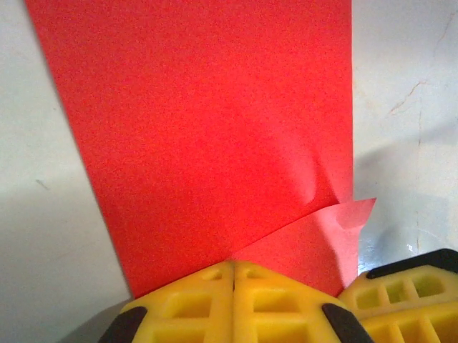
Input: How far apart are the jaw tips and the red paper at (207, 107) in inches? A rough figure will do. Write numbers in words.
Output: two inches
